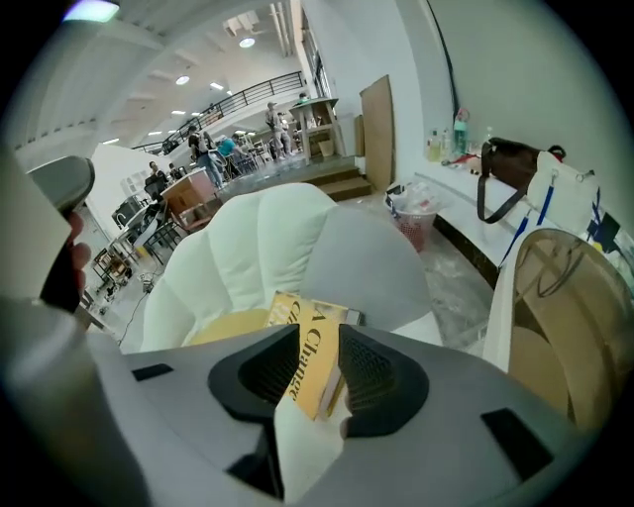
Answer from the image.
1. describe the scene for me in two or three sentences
A gripper is reaching down at a yellow item with black lettering, in front of a scalloped, padded pale chair. Behind it is a big white industrial-style room with people, tables and a railed upper level. On the right, bags and bottles sit on a white ledge next to a bin.
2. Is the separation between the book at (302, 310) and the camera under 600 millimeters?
Yep
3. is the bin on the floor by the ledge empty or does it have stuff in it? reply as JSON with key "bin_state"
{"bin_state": "has stuff in it"}
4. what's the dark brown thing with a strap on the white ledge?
a bag
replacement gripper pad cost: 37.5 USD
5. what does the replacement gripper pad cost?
37.5 USD
